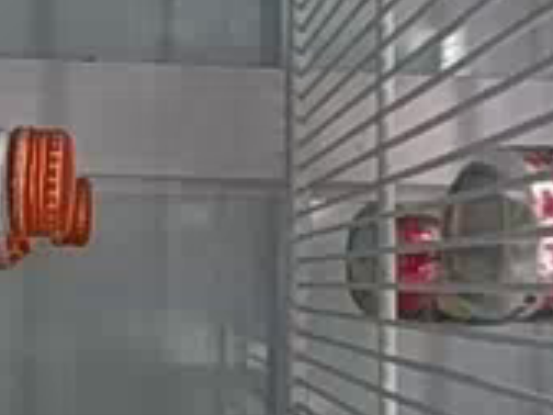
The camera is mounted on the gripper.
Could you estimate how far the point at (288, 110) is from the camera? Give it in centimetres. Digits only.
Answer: 54.1
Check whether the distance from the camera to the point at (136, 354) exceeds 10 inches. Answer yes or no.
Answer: yes
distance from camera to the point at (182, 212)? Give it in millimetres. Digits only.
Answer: 535
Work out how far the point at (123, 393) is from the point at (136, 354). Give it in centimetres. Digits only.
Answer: 3.0
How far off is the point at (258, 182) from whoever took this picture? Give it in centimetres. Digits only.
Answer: 53.9
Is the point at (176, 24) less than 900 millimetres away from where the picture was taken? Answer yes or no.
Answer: yes
